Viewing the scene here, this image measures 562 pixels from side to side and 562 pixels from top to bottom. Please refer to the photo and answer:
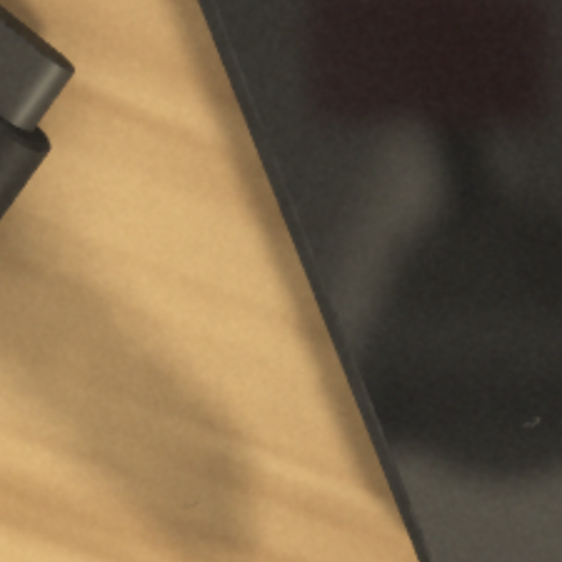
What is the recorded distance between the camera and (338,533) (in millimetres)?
138

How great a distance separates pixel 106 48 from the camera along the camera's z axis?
0.13 meters

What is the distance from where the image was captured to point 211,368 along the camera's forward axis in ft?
0.45

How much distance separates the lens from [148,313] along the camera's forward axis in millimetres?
136

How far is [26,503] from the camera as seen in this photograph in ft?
0.47

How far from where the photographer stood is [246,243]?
0.435ft
